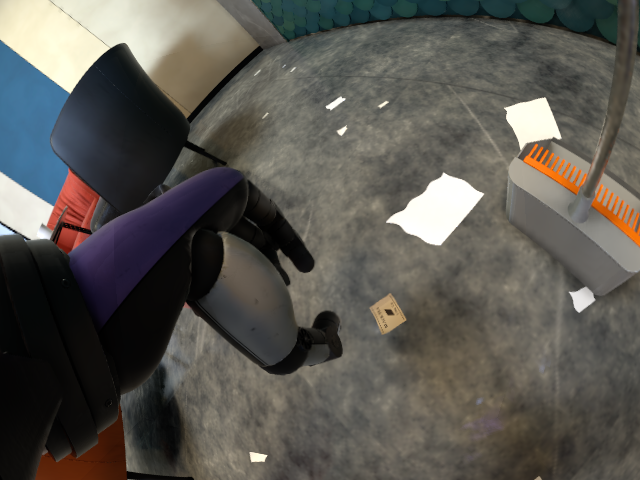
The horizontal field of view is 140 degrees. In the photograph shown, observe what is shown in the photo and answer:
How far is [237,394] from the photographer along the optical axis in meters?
0.537

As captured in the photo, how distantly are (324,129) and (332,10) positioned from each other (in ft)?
3.279

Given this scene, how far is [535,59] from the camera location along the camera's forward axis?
0.444 meters

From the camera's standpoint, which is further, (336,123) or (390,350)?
(336,123)

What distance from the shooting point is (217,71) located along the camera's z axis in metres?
1.895

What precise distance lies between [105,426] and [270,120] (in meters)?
1.155

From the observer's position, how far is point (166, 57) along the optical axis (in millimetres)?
1579

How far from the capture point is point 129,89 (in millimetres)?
655

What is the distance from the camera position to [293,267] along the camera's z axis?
610mm

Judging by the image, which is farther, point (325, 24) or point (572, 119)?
point (325, 24)

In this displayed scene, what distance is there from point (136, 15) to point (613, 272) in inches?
111.89

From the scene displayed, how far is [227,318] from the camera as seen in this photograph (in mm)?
125

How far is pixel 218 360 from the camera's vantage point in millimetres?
617

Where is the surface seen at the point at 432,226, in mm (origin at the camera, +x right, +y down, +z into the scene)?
(212, -25, 463)

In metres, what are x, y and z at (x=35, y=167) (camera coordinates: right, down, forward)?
(-2.638, -0.672, 1.322)

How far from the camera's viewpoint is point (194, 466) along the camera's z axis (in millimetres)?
497

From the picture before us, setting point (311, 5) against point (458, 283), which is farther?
point (311, 5)

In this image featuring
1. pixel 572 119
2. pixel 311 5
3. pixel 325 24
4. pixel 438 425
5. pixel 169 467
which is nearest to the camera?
pixel 438 425

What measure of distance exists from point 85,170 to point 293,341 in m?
0.952

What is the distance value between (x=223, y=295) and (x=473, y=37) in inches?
41.60

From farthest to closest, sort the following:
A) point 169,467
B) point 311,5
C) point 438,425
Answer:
point 311,5 > point 169,467 > point 438,425

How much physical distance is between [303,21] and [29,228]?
3197 millimetres

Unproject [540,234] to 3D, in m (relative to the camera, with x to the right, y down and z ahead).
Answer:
(0.345, -0.009, 0.309)
